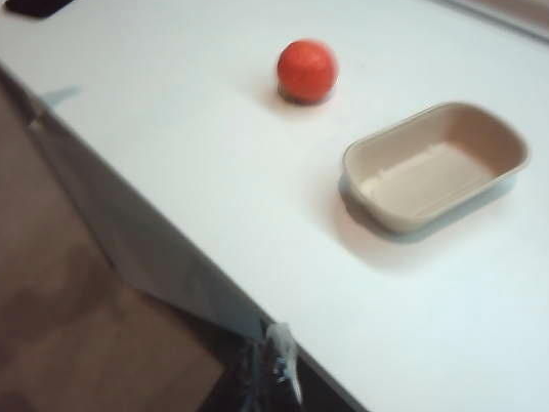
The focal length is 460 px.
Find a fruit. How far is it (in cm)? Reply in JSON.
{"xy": [307, 70], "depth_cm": 54.0}
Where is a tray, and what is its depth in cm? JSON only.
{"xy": [436, 164], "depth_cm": 51.3}
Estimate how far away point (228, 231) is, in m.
0.456
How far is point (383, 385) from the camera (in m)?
0.360
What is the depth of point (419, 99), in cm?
59.1
